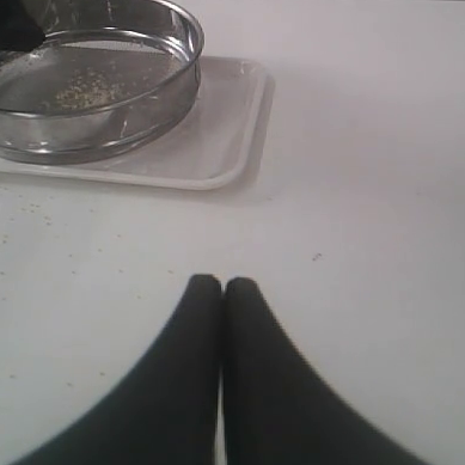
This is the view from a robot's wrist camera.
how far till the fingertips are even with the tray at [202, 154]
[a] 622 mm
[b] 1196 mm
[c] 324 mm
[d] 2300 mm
c
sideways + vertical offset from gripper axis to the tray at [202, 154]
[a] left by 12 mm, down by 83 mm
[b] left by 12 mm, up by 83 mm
a
